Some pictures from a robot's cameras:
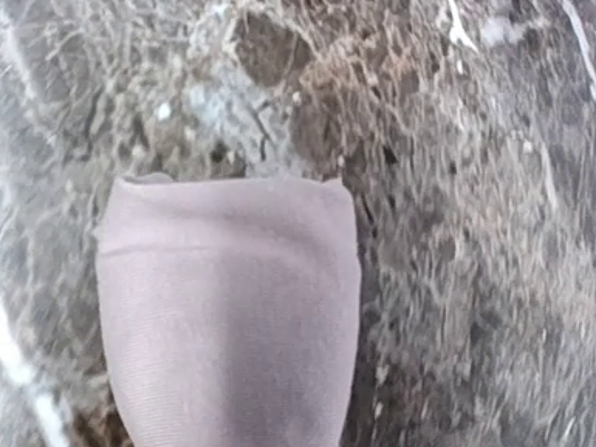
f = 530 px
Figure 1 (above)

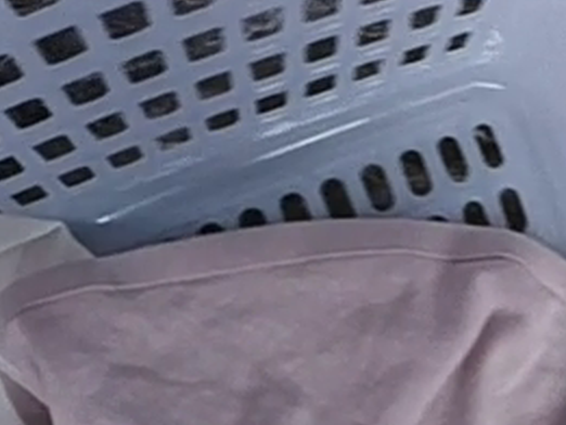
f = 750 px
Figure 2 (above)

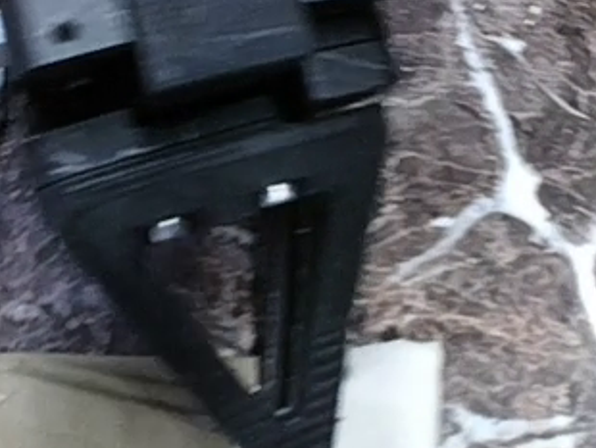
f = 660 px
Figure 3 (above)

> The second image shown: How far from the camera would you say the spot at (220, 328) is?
Roughly 149 millimetres from the viewpoint.
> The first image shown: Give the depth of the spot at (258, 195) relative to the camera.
Looks like 84 millimetres.
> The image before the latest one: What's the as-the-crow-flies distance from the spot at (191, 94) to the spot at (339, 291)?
They're about 52 millimetres apart.
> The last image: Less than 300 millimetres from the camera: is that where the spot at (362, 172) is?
yes
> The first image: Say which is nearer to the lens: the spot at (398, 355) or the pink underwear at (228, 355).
the pink underwear at (228, 355)
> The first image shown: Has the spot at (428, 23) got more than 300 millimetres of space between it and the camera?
no
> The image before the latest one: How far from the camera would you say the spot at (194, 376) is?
Looks like 147 millimetres.
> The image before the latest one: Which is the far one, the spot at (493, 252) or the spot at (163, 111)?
The spot at (493, 252) is further away.
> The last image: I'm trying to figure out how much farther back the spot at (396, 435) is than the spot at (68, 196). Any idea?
Around 48 millimetres deeper.
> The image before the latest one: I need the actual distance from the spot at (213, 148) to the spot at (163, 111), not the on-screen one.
Around 22 millimetres, point to point.
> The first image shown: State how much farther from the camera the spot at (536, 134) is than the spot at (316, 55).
21 millimetres.
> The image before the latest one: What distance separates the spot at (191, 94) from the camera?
Looks like 133 millimetres.
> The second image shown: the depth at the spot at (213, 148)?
Roughly 155 millimetres.
